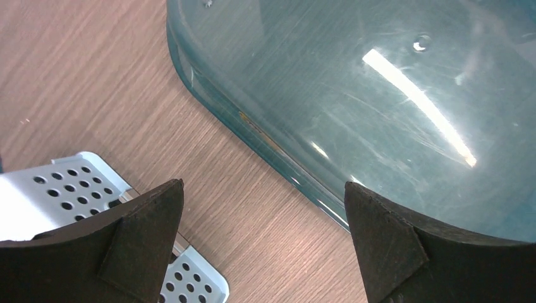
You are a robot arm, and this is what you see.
(1) What forward distance along the tool axis separates the fingertips from the large container at (373, 91)? Round it.
Solution: About 5 in
(2) The large container at (373, 91) sideways from the fingers: how far? Round it.
Solution: Right: 4 in
(3) quick check: the large white plastic basket at (58, 192) left or right of the tool tip
Solution: Left
